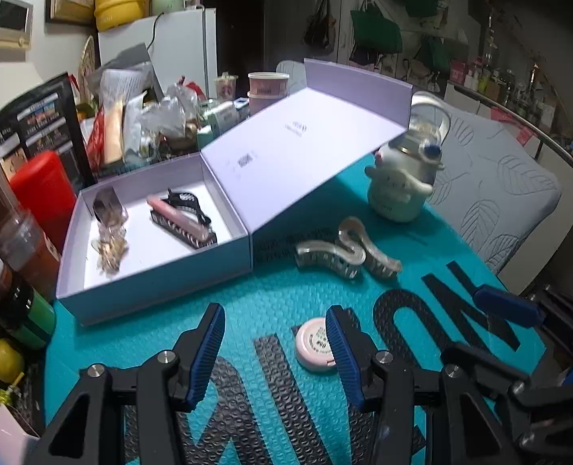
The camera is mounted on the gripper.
In camera coordinates, pixel (404, 284) has a depth of 0.279 m.
The z-distance from the camera to pixel (189, 436) is 0.141 m.
Looking through the camera, pixel (353, 198) is about 0.410 m away.
Of pixel (161, 95) and pixel (298, 284), the camera is farther from pixel (161, 95).
